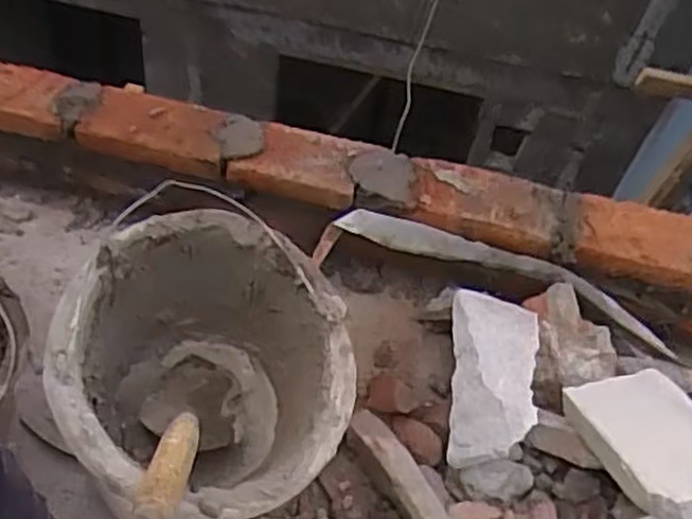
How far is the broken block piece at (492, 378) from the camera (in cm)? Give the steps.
Opposite edges: (472, 290), (465, 467)
Real size ≈ 19.1 cm
Size in the image = √((472 - 465)² + (467 - 290)²) = 177 px
Focal length ≈ 780 px
Distance from the camera = focal length × real size / size in the image = 780 × 19.1 / 177 = 84.2 cm
